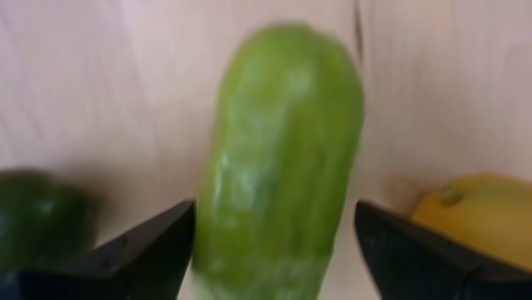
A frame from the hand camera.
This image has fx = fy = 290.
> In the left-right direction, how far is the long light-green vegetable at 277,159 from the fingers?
Left: 0.003 m
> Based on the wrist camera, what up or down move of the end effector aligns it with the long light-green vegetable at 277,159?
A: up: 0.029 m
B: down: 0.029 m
A
